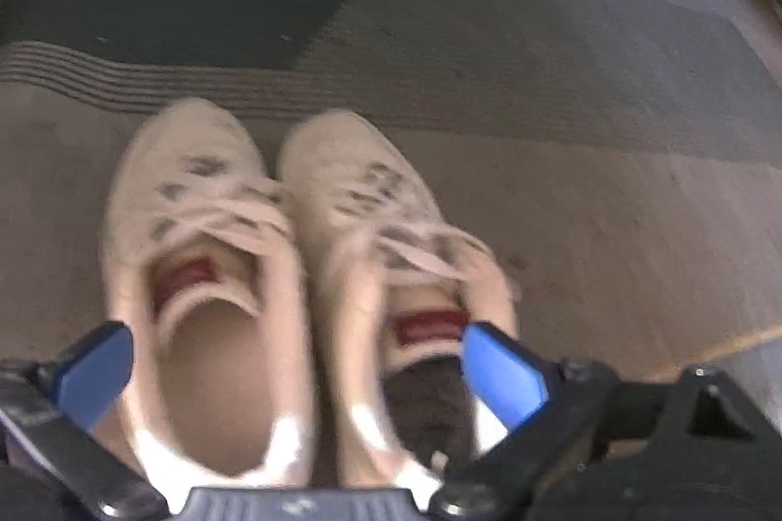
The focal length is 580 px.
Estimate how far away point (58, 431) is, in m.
0.073
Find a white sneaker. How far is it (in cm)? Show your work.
Location: (201, 267)
Edge pixels: (110, 314), (303, 289)
Size in the image = √((303 - 110)² + (314 - 289)²) = 195 px
Real size ≈ 8.6 cm
Distance from the camera = focal length × real size / size in the image = 580 × 8.6 / 195 = 25.6 cm
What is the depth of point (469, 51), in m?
0.543
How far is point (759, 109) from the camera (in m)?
0.572
